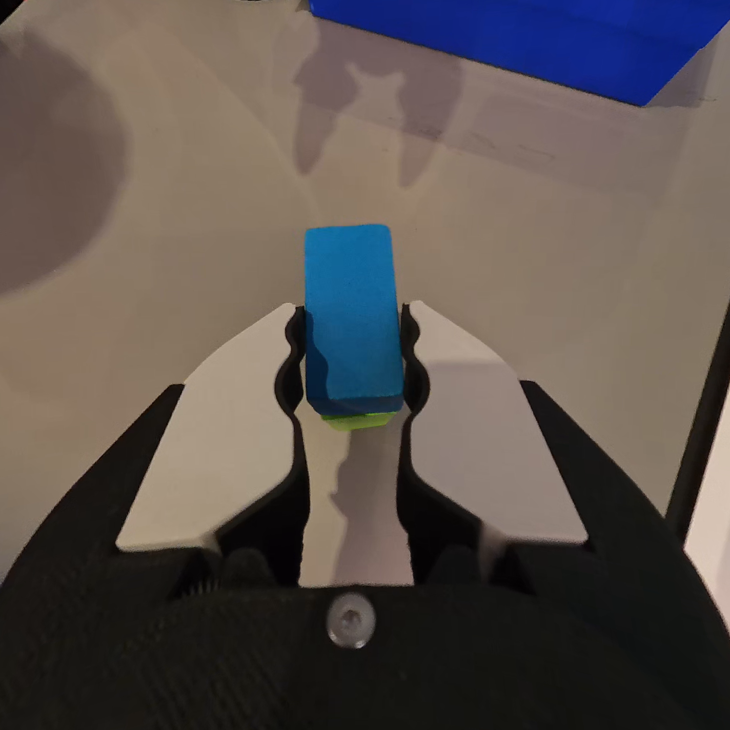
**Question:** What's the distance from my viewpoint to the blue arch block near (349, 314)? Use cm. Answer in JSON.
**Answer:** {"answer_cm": 13.1}

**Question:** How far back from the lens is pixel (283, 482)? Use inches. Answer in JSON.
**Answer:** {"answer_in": 2.9}

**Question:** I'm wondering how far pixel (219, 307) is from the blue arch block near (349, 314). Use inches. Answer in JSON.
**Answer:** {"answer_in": 6.2}

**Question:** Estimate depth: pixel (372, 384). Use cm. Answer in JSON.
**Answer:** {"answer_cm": 12.6}

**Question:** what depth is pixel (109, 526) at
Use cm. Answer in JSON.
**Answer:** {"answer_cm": 6.6}

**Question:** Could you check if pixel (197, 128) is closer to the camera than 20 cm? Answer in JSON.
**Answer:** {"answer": false}

